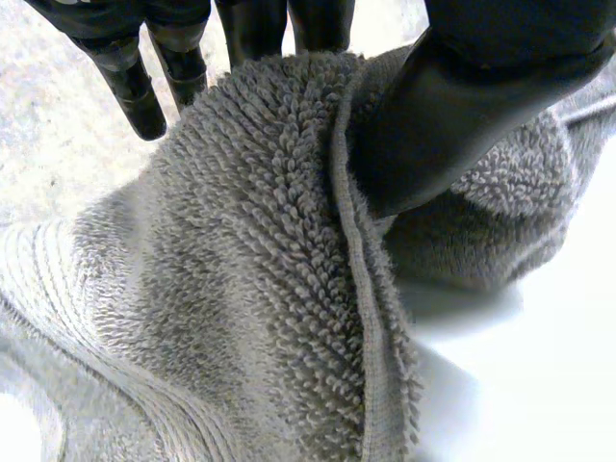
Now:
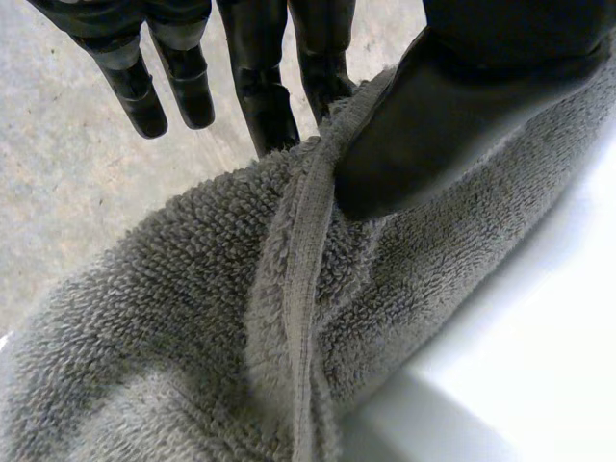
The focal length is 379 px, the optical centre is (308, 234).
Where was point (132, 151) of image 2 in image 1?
[84, 132]
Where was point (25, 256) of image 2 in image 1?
out of view
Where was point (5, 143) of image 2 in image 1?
out of view
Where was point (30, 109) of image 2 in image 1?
out of view
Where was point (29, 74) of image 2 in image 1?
out of view
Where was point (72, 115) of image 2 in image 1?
[18, 93]
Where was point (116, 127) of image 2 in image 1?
[67, 107]
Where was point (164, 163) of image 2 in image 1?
[118, 144]
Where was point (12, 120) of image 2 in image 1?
out of view
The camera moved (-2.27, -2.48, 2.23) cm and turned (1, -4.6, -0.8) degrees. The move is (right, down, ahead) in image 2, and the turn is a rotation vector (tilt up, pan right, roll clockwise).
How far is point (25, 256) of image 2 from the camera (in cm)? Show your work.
Match in image 1: out of view, so can't triangulate
Depth by eye ~ 57.8 cm
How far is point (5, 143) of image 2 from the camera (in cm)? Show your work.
Match in image 1: out of view, so can't triangulate
Depth by eye ~ 54.4 cm
